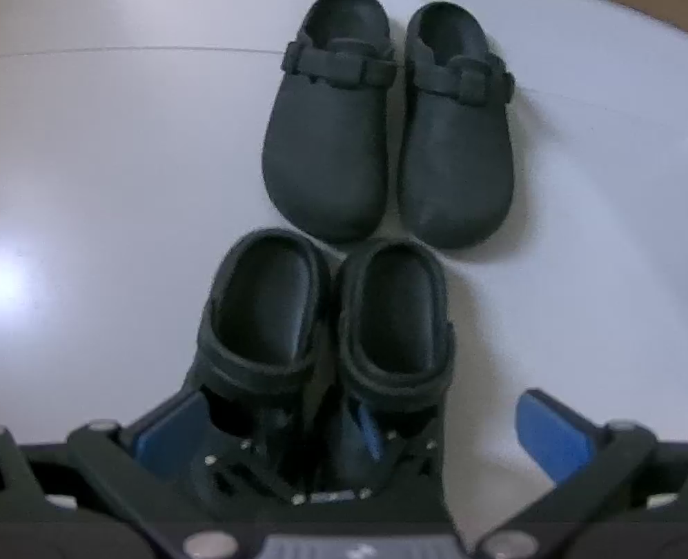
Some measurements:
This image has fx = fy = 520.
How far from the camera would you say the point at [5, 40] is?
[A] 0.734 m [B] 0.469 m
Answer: [B]
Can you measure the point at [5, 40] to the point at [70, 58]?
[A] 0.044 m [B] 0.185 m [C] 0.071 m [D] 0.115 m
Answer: [D]
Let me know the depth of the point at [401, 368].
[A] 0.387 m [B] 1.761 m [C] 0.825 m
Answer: [A]
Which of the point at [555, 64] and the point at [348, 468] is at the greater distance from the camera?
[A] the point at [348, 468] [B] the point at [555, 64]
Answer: [B]
